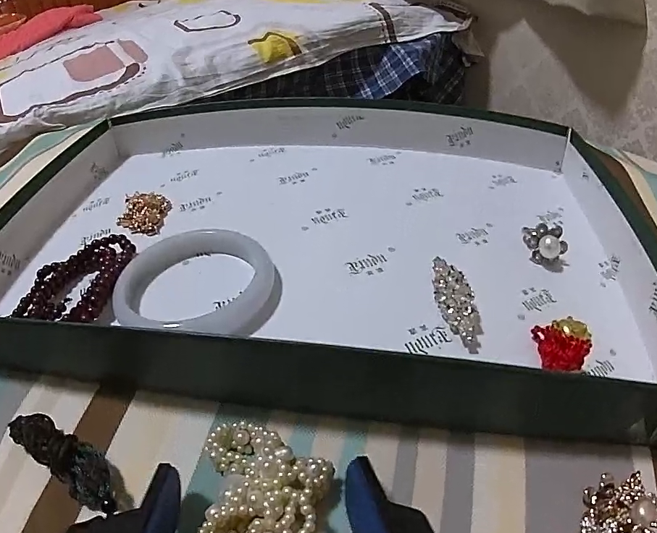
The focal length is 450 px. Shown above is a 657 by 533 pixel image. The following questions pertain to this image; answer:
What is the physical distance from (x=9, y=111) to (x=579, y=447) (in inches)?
27.95

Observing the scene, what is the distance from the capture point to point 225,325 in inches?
6.34

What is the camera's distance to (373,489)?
0.305 feet

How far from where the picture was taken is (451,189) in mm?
246

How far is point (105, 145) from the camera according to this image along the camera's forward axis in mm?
292

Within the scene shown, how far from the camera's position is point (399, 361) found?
11.0 centimetres

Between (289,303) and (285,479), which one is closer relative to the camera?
(285,479)

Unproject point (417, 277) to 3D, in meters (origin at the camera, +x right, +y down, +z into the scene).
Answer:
(0.038, 0.004, 0.187)

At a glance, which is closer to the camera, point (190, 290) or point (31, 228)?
point (190, 290)

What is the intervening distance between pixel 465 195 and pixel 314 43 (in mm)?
565

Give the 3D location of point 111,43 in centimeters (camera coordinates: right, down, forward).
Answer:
(-35.2, -41.9, 64.6)

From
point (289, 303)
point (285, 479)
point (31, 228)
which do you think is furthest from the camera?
point (31, 228)

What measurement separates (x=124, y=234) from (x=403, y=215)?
14.6 cm

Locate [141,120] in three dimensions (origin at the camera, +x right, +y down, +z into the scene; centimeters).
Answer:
(-12.9, -11.3, 29.3)

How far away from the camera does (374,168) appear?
0.874 feet

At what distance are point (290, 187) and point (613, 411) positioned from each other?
195mm

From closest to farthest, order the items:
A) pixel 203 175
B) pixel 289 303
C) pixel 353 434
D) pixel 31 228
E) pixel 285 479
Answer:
pixel 285 479
pixel 353 434
pixel 289 303
pixel 31 228
pixel 203 175

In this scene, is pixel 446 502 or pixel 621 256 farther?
pixel 621 256

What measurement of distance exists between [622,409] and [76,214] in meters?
0.292

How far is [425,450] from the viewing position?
125mm

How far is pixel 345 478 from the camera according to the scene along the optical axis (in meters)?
0.118

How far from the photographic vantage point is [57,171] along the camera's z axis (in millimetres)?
243

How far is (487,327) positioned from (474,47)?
0.884m
